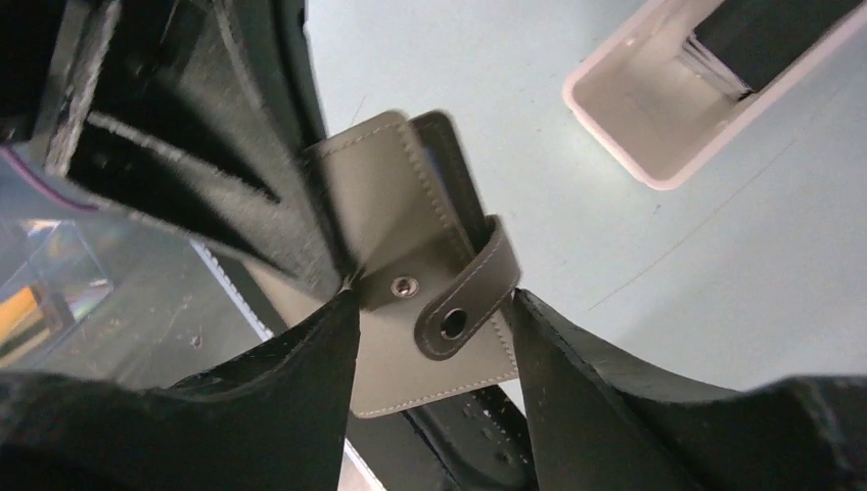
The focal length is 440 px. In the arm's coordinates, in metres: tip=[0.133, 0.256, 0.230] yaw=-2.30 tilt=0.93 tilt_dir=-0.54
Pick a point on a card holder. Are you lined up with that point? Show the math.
Card holder: pixel (435, 348)
Where the gripper would land if it went straight down: (435, 297)
Gap right in the picture ≈ 0.006 m
Gap up in the picture ≈ -0.011 m
Picture right, in the arm's axes = (cos(yaw), sin(yaw)) = (cos(-2.30), sin(-2.30)) = (-0.666, -0.746)
Picture up, in the arm's axes = (-sin(yaw), cos(yaw)) = (0.746, -0.666)
Move = gap right × picture right + gap up × picture up = 0.006 × (-0.666, -0.746) + (-0.011) × (0.746, -0.666) = (-0.012, 0.003) m
New position = tip + move = (0.133, 0.256) + (-0.012, 0.003) = (0.121, 0.259) m
Distance to move = √((-0.012)² + 0.003²) = 0.012 m
Lined up (within 0.02 m)? 0.012 < 0.02, so yes
